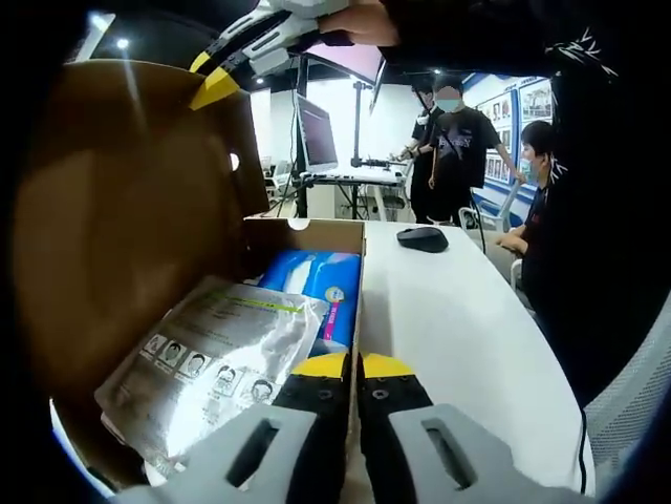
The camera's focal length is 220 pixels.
- estimated depth of the surface at <384, 147>: 302.5 cm
- closest to lens, the surface at <267, 154> or the surface at <496, 249>: the surface at <496, 249>
- farther from lens, the surface at <374, 72> or the surface at <244, 329>: the surface at <374, 72>
- line length the surface at <384, 147> to the surface at <244, 329>: 340.4 cm
- the surface at <512, 301> depth from viewpoint: 23.9 cm
